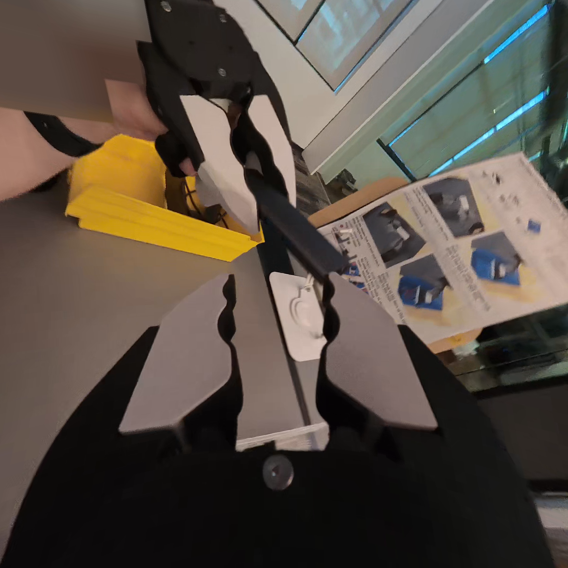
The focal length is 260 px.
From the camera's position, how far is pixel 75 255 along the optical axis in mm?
360

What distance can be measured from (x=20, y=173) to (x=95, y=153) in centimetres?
25.7

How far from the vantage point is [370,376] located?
0.240ft

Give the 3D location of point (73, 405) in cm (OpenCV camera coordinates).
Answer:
(-23.6, 13.7, 28.6)

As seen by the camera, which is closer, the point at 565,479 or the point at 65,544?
the point at 65,544

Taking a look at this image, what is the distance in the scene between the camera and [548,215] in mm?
455

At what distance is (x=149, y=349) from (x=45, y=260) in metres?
0.366

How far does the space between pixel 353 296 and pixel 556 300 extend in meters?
0.480

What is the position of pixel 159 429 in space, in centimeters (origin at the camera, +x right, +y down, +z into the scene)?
(-3.0, 3.4, 6.0)

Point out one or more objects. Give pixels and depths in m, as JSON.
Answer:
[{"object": "hub", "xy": [300, 237], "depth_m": 0.172}, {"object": "grey table", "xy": [72, 299], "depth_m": 0.333}, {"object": "yellow bin", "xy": [159, 223], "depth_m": 0.402}]

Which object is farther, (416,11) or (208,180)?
(416,11)

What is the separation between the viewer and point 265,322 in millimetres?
557

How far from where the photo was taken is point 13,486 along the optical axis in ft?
0.759

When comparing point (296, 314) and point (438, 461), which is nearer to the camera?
point (438, 461)

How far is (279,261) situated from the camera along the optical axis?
27.47 inches

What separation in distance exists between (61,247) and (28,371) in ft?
0.543

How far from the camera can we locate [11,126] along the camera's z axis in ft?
0.723

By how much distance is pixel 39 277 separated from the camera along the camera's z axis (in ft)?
1.051
